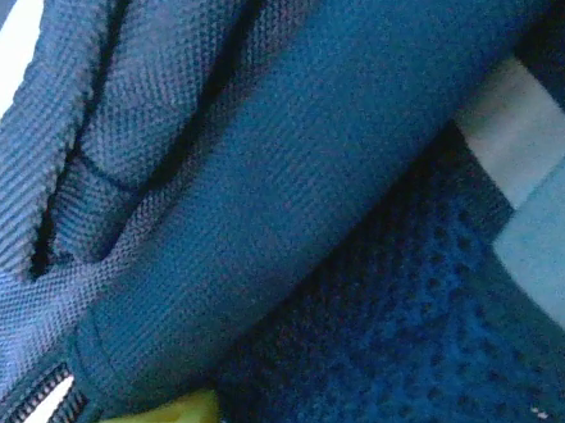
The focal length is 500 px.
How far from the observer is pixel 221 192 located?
0.062 m

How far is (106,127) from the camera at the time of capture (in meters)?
0.065

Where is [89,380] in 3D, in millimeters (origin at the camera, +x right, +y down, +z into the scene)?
(-28, 25, 73)

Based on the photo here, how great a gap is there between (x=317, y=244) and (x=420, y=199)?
0.049 feet

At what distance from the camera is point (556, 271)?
45 mm

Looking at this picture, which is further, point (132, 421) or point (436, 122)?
point (132, 421)

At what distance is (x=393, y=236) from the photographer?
0.216 ft

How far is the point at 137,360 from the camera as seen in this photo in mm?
70

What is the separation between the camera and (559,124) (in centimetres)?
5.2

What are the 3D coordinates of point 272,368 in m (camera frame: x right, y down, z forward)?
(-0.002, 0.024, 0.076)

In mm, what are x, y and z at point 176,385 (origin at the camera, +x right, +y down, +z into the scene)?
(-16, 26, 75)

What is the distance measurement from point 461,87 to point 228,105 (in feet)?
0.097

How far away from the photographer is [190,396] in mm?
85

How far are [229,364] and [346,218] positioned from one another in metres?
0.036

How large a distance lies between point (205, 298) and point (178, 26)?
0.033m

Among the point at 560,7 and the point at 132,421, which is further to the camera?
the point at 132,421

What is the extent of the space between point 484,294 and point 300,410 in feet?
0.104

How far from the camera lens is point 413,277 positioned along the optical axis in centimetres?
6.3

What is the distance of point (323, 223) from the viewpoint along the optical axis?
0.060 meters
